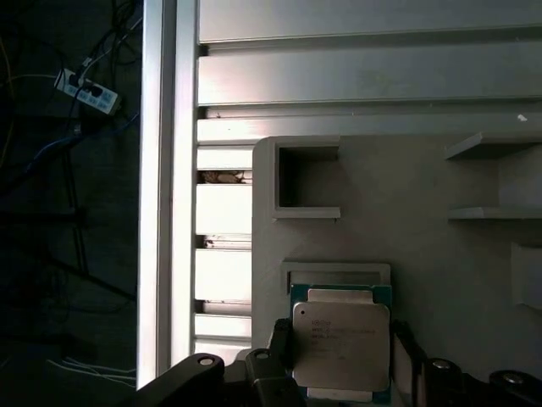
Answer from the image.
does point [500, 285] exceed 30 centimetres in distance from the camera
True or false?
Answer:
false
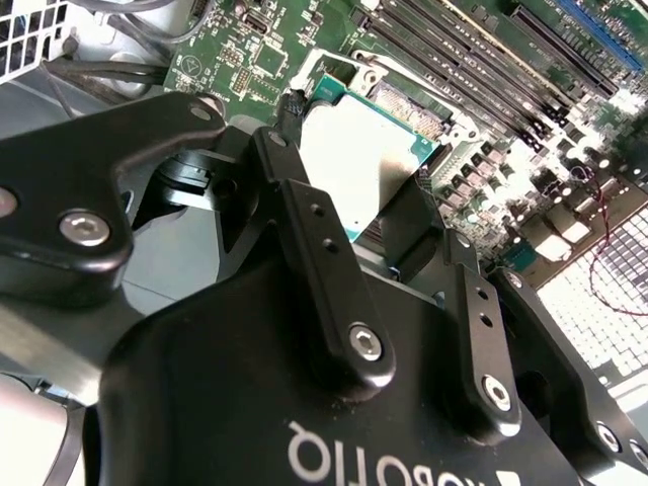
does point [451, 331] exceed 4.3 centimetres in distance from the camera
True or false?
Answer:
true
